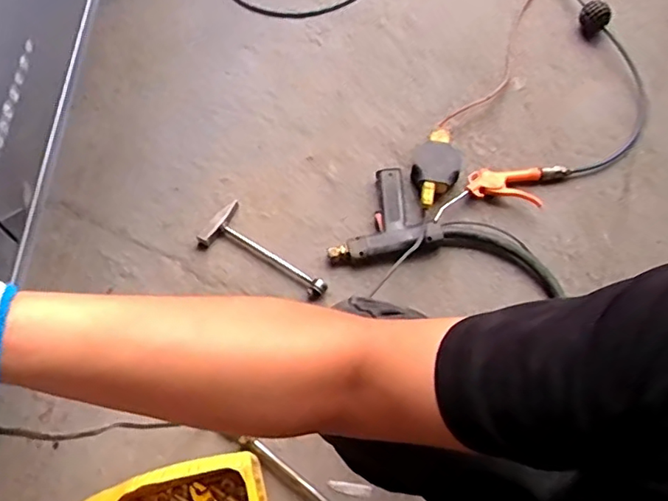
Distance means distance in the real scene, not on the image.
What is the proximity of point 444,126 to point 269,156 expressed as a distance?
1.097 ft

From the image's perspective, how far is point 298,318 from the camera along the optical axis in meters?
0.33

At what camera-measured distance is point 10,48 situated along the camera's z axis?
21.81 inches

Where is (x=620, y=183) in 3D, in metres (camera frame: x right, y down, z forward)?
(0.526, -0.123, 1.037)

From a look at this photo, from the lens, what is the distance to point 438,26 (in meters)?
1.19

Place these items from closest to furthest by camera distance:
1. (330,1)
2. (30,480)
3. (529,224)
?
(30,480) < (529,224) < (330,1)

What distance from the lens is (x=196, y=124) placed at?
1106 mm

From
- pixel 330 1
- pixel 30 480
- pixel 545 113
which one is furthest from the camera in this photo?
pixel 330 1

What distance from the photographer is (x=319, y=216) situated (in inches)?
40.55

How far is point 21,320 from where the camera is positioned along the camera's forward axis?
242 mm

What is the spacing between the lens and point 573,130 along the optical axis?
3.625 feet

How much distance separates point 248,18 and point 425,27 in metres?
0.38

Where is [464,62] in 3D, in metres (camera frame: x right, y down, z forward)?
(0.266, -0.382, 1.148)

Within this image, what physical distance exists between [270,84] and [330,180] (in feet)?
0.82

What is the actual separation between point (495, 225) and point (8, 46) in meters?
0.76

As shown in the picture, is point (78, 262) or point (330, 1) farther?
point (330, 1)

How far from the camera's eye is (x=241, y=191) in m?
1.04

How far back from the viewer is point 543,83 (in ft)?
3.68

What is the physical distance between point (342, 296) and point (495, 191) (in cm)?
33.4

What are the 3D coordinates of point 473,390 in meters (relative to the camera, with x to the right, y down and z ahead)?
(0.071, 0.071, 0.285)

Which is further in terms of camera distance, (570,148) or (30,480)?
(570,148)

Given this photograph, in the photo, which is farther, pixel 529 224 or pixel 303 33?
pixel 303 33

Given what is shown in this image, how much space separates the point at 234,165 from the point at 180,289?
10.10 inches
